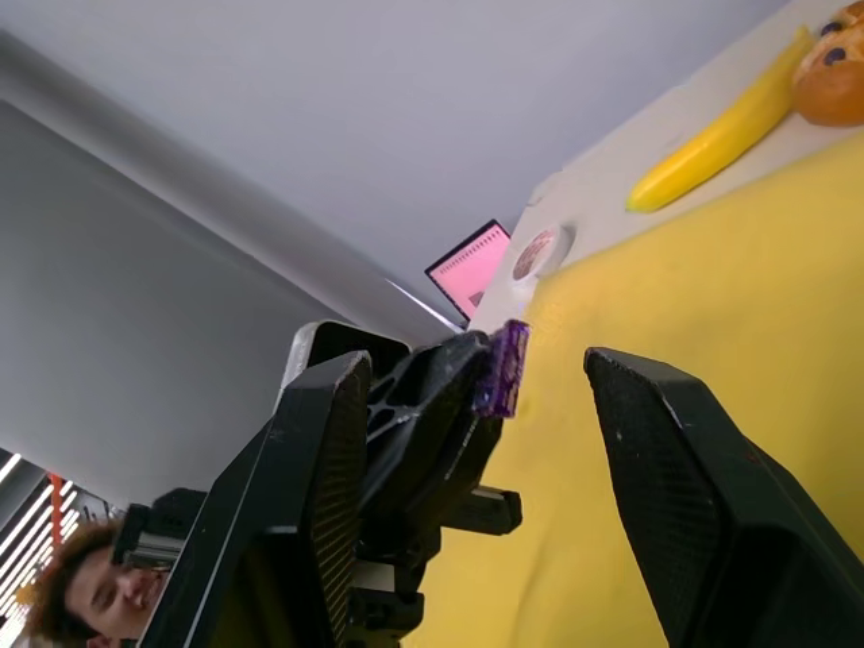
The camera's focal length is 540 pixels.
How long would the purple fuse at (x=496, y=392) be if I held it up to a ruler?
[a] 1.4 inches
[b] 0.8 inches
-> b
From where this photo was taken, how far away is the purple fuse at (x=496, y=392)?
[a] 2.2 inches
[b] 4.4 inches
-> b
